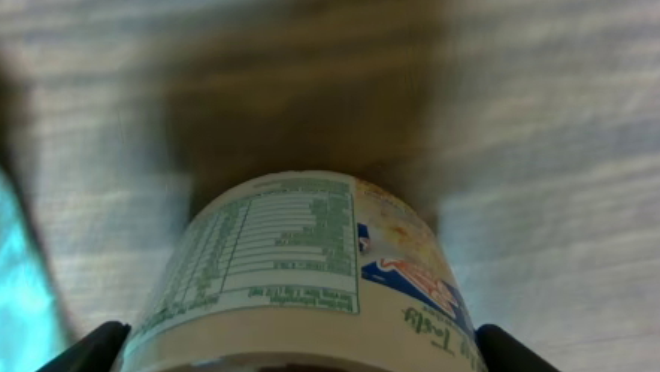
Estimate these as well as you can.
**Tell me the depth offset from the spot at pixel (153, 82) to the spot at pixel (76, 315). Answer in centimetres. Just the number.**
3.6

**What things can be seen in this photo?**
A labelled round container, black gripper tips, a blurry teal object and a streaky surface

**farther from camera: the spot at pixel (329, 102) than the point at (296, 277)? (yes/no)**
yes

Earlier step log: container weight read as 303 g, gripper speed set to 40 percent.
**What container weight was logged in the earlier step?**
303 g

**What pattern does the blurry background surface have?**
Streaky grey and brownish bands, like wood grain

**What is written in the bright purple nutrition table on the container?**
The table's print is green, not purple, and too blurry to read reliably

